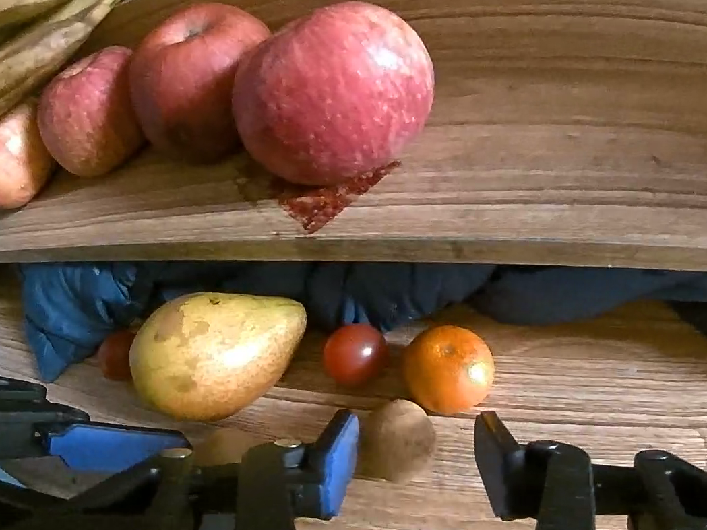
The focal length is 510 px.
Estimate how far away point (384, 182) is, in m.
0.17
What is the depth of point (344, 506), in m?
0.17
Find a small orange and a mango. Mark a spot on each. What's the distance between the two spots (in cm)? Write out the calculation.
Small orange: pixel (445, 362), depth ≈ 17.4 cm
Mango: pixel (206, 353), depth ≈ 17.1 cm
Difference in the image plane ≈ 8.6 cm
Depth difference = 17.4 - 17.1 = 0.3 cm
Total distance = √(difference in the image plane² + depth difference²) = √(8.6² + 0.3²) = 8.6 cm
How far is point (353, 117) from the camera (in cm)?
13.9
